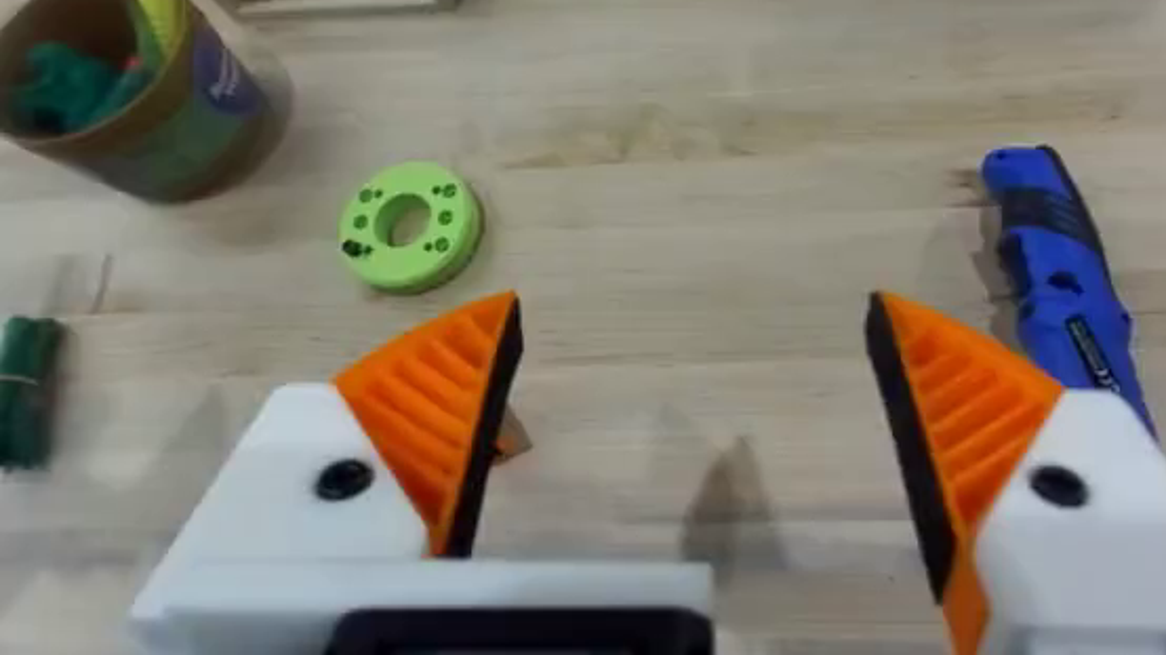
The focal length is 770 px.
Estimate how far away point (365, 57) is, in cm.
57.3
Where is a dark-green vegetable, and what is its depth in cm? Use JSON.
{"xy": [26, 392], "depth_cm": 48.6}
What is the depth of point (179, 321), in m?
0.509
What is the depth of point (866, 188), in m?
0.481
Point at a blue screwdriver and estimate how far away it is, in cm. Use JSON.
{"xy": [1053, 276], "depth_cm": 41.1}
